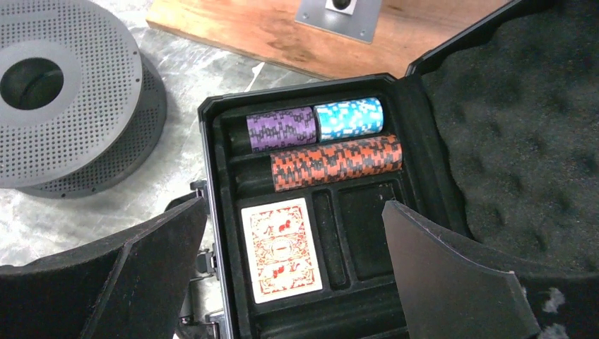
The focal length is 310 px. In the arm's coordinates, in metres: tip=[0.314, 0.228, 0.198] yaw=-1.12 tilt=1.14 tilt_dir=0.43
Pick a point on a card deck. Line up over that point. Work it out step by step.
Card deck: pixel (277, 231)
Where the gripper would land: (291, 230)
Error right in the image ≈ -0.014 m
Error up in the image ≈ -0.001 m
Image right, in the arm's axes = (cos(yaw), sin(yaw)) = (cos(-1.12), sin(-1.12)) = (0.436, -0.900)
Image up, in the arm's axes = (-sin(yaw), cos(yaw)) = (0.900, 0.436)
Move = error right × image right + error up × image up = -0.014 × (0.436, -0.900) + (-0.001) × (0.900, 0.436) = (-0.007, 0.012) m
New position = tip + move = (0.314, 0.228) + (-0.007, 0.012) = (0.307, 0.240) m
Length of the move = √((-0.007)² + 0.012²) = 0.014 m
Lined up before the move (within 0.02 m)? 0.014 < 0.02, so yes
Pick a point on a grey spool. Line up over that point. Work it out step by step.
Grey spool: pixel (69, 52)
Where the gripper would land: (291, 230)
Error right in the image ≈ -0.218 m
Error up in the image ≈ 0.162 m
Image right, in the arm's axes = (cos(yaw), sin(yaw)) = (cos(-1.12), sin(-1.12)) = (0.436, -0.900)
Image up, in the arm's axes = (-sin(yaw), cos(yaw)) = (0.900, 0.436)
Move = error right × image right + error up × image up = -0.218 × (0.436, -0.900) + 0.162 × (0.900, 0.436) = (0.051, 0.267) m
New position = tip + move = (0.314, 0.228) + (0.051, 0.267) = (0.365, 0.495) m
Length of the move = √(0.051² + 0.267²) = 0.272 m
Lined up before the move (within 0.02 m)? 0.272 ≥ 0.02, so no
